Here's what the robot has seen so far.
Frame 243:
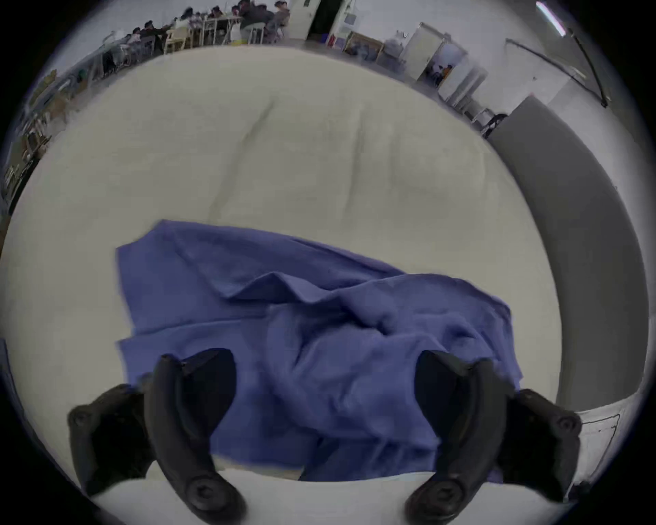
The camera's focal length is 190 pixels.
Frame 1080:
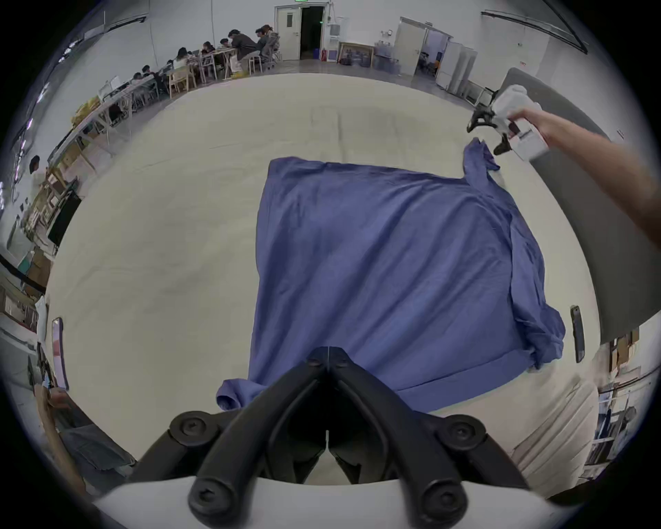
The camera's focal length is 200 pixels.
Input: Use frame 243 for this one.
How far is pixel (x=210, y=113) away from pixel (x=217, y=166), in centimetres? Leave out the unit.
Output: 13.0
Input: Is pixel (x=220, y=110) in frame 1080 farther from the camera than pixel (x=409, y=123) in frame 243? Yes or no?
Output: yes
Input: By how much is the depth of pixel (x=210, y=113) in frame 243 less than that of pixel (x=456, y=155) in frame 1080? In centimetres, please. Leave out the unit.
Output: 20.2
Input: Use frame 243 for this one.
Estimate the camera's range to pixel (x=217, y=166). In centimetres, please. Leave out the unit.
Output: 15.9
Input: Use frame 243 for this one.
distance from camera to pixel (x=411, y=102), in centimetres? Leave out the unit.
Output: 44.2
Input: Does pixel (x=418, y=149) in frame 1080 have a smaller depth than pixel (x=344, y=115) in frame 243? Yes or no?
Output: no
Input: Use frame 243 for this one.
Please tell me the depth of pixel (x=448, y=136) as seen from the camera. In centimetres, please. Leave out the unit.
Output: 40.1
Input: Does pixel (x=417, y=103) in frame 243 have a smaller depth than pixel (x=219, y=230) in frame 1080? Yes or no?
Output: no
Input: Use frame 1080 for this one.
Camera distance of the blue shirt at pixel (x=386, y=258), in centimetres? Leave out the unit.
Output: 24.6
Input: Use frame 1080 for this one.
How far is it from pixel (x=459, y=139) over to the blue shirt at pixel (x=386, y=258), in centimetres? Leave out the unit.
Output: 55.0
